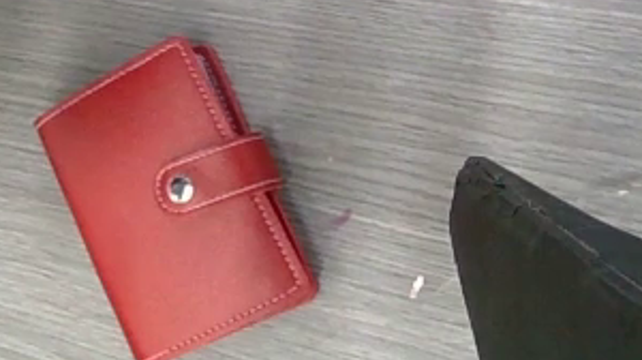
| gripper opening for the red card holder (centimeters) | 8 |
